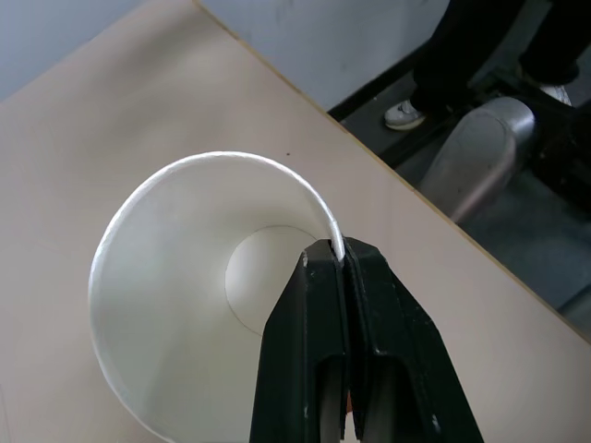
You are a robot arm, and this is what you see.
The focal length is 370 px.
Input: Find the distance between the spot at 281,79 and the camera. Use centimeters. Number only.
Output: 38.4
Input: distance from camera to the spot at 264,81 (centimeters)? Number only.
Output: 38.7
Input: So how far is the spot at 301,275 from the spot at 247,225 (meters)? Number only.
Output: 0.076
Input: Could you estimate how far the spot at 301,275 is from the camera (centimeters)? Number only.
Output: 7.2
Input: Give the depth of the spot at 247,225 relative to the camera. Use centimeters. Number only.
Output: 14.5
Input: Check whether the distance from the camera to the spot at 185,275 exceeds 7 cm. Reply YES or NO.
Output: YES.
